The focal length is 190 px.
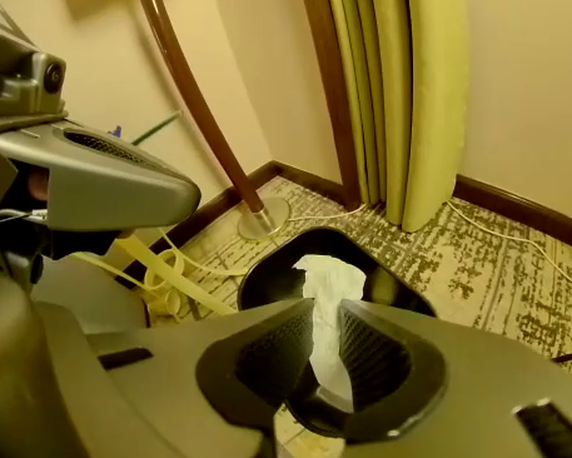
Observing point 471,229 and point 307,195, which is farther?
point 307,195

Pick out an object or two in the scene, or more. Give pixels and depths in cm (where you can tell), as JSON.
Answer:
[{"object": "bin", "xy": [277, 270], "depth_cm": 35.6}, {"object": "crumpled white tissue", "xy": [329, 298]}]

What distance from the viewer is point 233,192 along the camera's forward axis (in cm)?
105.0

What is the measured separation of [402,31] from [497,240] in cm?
69.4

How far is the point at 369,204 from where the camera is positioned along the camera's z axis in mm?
723

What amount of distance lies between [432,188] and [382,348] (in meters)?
0.550

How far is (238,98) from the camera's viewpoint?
825 mm

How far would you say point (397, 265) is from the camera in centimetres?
52.7

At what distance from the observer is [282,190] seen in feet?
3.332

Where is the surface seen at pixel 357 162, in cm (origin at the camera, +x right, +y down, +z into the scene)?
(24.4, -23.2, 59.4)

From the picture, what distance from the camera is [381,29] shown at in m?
0.225

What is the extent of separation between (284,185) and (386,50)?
828 mm

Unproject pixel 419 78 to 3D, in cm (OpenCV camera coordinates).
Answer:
(24.7, -28.9, 23.2)

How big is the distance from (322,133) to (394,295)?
57.0 centimetres

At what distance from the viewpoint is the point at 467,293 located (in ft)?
1.239

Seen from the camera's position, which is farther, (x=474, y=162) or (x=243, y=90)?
(x=243, y=90)

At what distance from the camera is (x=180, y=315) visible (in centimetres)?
69.9

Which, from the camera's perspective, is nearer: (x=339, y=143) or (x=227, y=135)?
(x=339, y=143)
